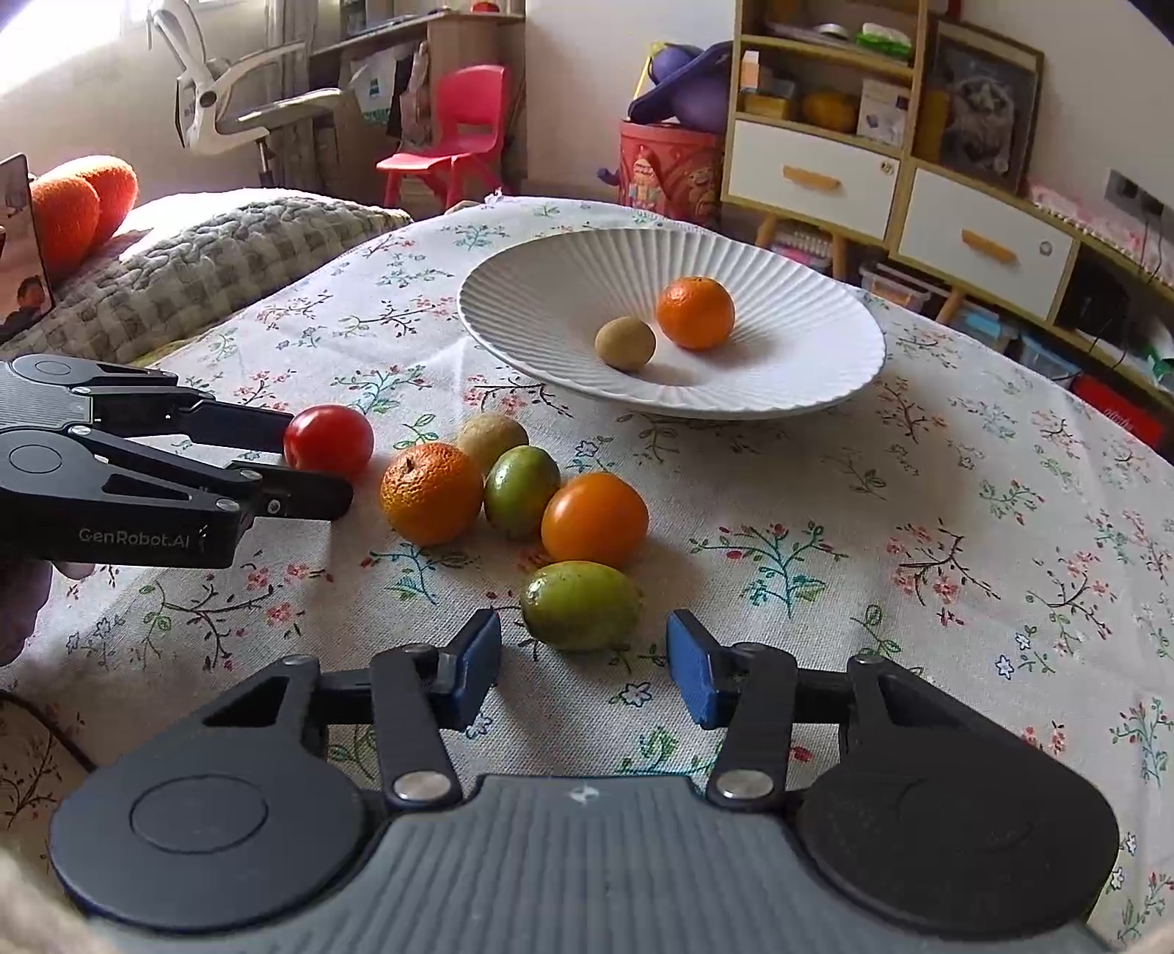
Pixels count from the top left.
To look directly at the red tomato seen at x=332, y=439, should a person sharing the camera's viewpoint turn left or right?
Left

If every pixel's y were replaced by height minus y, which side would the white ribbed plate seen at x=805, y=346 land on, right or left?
Right

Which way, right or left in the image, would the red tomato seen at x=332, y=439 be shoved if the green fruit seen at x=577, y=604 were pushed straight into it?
Left

